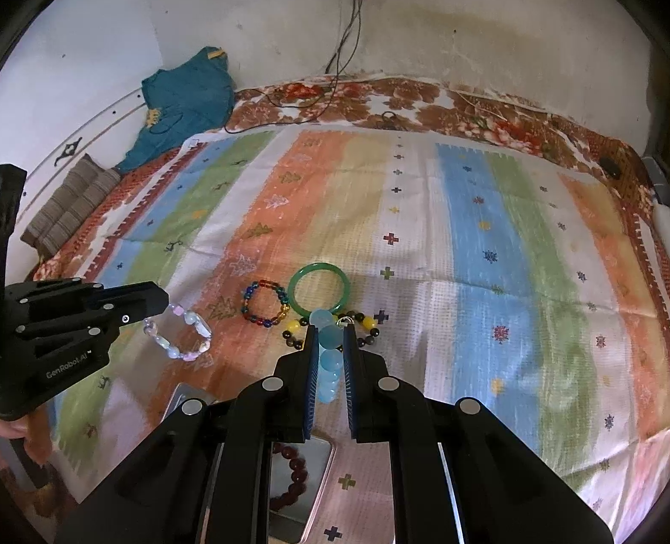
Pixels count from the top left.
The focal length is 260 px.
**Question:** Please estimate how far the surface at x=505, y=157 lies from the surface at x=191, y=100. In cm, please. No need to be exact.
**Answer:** It's about 98 cm.

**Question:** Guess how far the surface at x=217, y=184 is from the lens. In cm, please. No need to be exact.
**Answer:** It's roughly 47 cm from the lens.

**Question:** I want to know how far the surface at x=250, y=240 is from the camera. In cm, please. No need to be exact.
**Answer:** 37 cm, roughly.

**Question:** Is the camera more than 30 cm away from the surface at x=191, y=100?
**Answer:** yes

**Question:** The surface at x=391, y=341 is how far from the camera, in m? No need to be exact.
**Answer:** Close to 0.26 m.

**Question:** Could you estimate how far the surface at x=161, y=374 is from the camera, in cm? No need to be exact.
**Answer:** About 24 cm.

